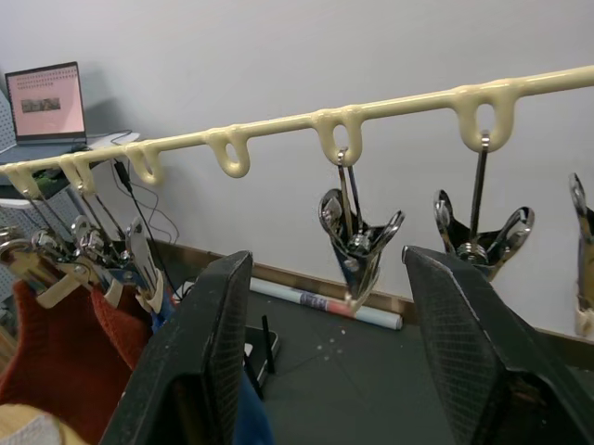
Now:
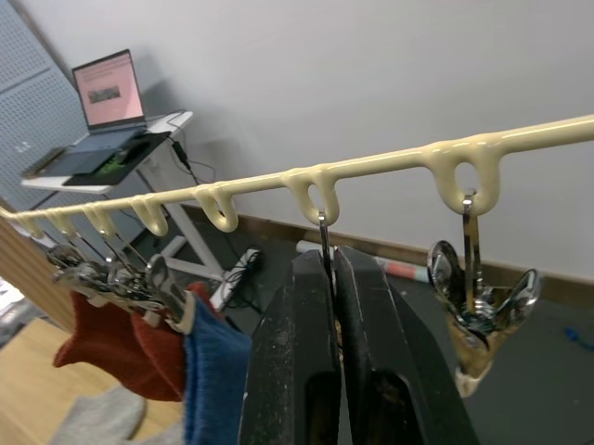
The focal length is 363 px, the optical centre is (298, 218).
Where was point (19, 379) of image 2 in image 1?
out of view
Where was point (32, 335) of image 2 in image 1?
out of view
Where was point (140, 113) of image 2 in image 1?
[81, 128]
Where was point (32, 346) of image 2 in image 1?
out of view
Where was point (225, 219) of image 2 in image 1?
moved
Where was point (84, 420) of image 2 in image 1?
out of view
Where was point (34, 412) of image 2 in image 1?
out of view
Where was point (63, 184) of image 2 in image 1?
out of view
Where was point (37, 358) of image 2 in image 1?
out of view
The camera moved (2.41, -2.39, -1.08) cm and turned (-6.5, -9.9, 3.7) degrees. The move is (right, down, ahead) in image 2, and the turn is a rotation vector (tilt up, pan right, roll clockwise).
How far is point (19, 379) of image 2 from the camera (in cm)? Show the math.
Match in image 1: out of view, so can't triangulate
Estimated depth ≈ 45.7 cm
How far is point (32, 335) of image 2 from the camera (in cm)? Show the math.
Match in image 1: out of view, so can't triangulate
Estimated depth ≈ 51.9 cm
